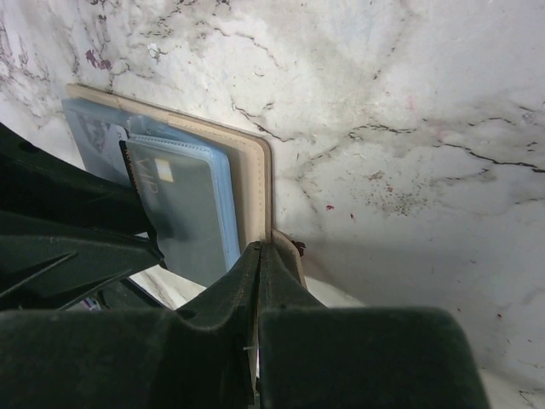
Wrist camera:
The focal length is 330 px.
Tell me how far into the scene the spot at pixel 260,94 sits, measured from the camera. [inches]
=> 4.6
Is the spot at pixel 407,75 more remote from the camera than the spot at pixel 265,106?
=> nope
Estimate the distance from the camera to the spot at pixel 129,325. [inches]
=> 1.3
